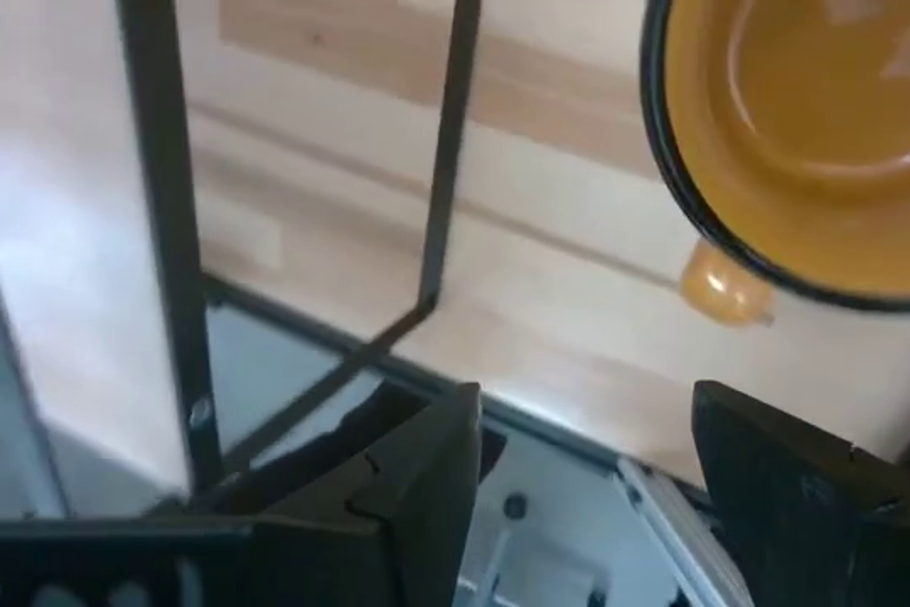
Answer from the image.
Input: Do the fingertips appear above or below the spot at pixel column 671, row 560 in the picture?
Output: Above.
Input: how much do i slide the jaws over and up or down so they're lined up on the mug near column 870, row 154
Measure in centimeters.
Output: Right 10.9 cm; up 3.8 cm.
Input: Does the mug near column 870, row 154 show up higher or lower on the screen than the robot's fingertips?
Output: Higher.
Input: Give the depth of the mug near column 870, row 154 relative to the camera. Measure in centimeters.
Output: 19.3 cm.
